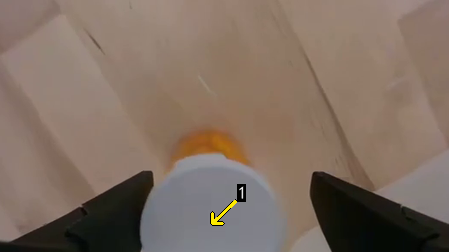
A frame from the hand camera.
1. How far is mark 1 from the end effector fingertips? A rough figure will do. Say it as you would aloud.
four centimetres
